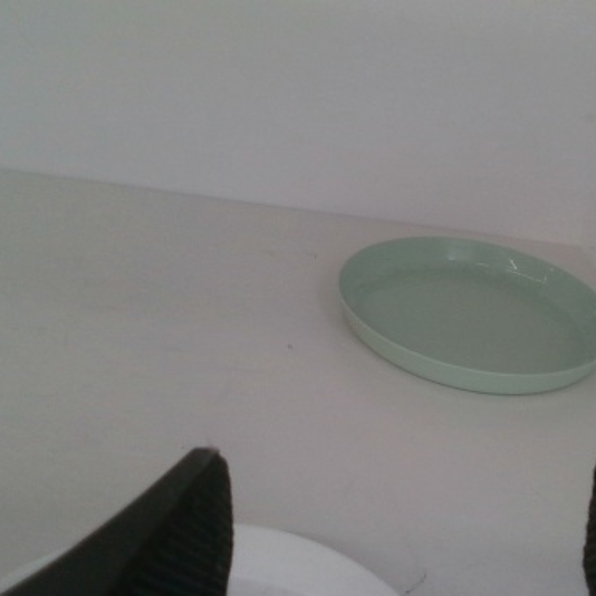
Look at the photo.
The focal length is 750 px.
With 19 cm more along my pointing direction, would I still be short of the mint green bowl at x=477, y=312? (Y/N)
Y.
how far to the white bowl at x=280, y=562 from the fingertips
Measured from the fingertips, the white bowl at x=280, y=562 is 19.8 cm away.
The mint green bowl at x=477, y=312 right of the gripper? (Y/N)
Y.
